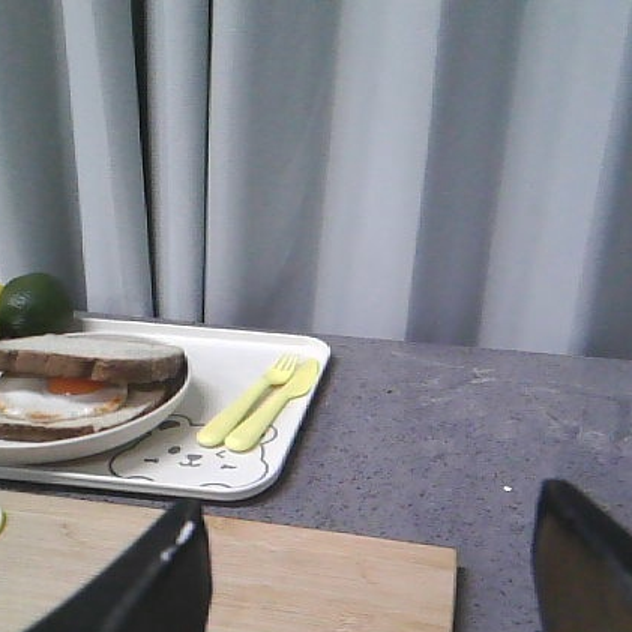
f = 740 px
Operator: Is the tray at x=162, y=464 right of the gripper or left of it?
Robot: left
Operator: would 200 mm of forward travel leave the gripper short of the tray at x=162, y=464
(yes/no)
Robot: yes
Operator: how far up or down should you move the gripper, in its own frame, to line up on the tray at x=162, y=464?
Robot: down: 199 mm
